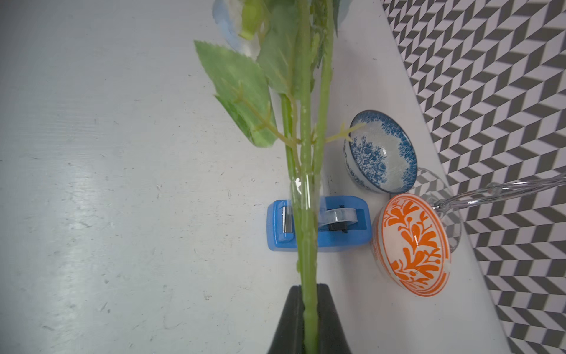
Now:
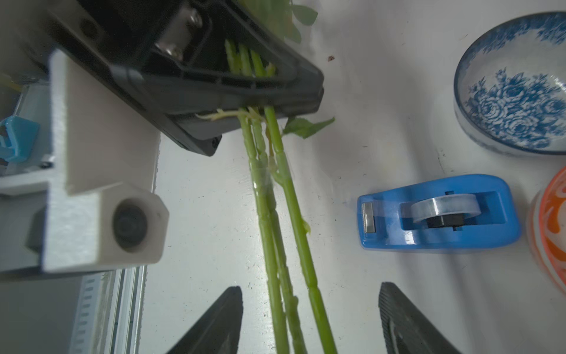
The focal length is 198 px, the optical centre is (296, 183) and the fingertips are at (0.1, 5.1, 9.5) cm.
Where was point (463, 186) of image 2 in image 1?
[348, 203]
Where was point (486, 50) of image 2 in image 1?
[362, 121]
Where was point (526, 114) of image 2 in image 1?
[371, 167]
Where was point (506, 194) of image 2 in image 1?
[367, 211]
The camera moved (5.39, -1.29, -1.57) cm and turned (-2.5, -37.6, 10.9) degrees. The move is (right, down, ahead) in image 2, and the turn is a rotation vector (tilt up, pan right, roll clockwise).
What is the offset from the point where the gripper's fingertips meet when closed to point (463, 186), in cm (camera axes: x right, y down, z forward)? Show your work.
Match in image 1: (348, 203)
Lens distortion: small
Without the rotation = (348, 203) rotated by (2.5, 37.6, -10.9) degrees = (555, 169)
Disparity in x = 555 − 463 = 92 px
Pixels from centre = 555 − 296 = 259 px
Depth = (focal length × move right − pixels from centre × move ahead) ÷ disparity = (198 × 5.39 − 259 × (-1.57)) ÷ 92 = (1067.22 − (-406.63)) ÷ 92 = 1473.85 ÷ 92 = 16.0 cm
Right of the camera = (x − centre x) × depth ÷ focal length = (463 − 296) × 16.0 ÷ 198 = 13.5 cm
Down from the camera = (y − centre y) × depth ÷ focal length = (186 − 183) × 16.0 ÷ 198 = 0.2 cm
Offset = (right, down, depth) − fingertips = (13.5, 0.2, 16.0) − (0.1, 5.1, 9.5) = (13.4, -4.9, 6.5) cm
Between the fingers? no
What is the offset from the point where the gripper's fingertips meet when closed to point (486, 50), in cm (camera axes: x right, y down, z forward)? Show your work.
Match in image 1: (362, 121)
Lens distortion: small
Without the rotation = (362, 121) rotated by (2.5, 37.6, -10.9) degrees = (563, 29)
Disparity in x = 563 − 486 = 77 px
Pixels from centre = 563 − 296 = 267 px
Depth = (focal length × move right − pixels from centre × move ahead) ÷ disparity = (198 × 5.39 − 267 × (-1.57)) ÷ 77 = (1067.22 − (-419.19)) ÷ 77 = 1486.41 ÷ 77 = 19.3 cm
Right of the camera ≈ 18.5 cm
Down from the camera ≈ -12.2 cm
Offset = (right, down, depth) − fingertips = (18.5, -12.2, 19.3) − (0.1, 5.1, 9.5) = (18.4, -17.3, 9.8) cm
Between the fingers? no
